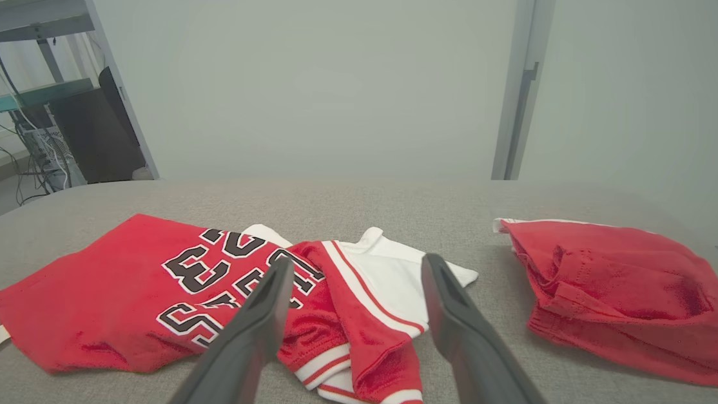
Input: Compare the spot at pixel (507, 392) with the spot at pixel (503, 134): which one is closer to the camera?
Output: The spot at pixel (507, 392).
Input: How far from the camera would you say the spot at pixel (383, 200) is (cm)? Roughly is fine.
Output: 43 cm.
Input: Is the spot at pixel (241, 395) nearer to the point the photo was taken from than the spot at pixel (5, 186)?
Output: Yes.
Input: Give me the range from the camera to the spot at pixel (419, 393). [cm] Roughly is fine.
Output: 17 cm.
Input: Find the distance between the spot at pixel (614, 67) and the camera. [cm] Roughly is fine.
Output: 66 cm.
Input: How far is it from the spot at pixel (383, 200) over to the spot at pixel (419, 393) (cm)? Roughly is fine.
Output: 28 cm.
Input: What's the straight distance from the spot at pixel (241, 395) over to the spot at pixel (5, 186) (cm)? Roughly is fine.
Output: 280 cm.
